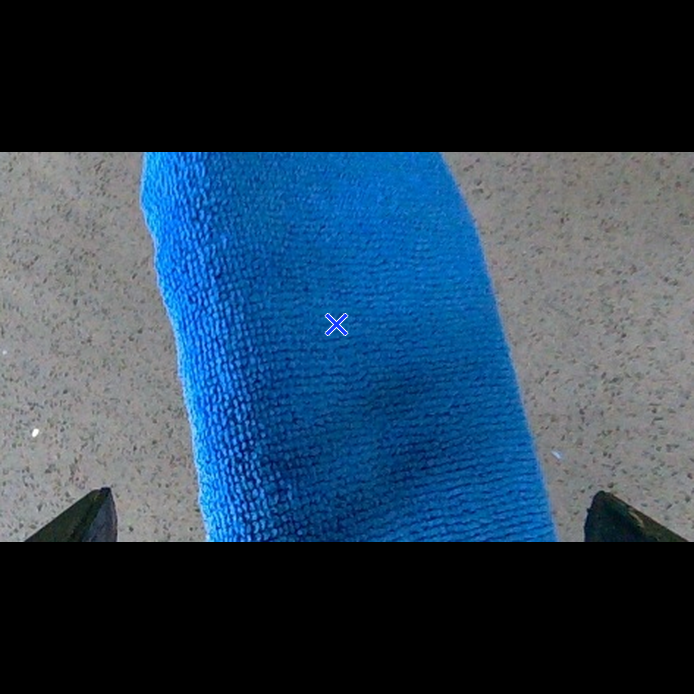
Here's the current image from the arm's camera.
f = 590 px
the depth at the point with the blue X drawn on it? 145 mm
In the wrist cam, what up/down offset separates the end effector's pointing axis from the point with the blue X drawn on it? up by 11 mm
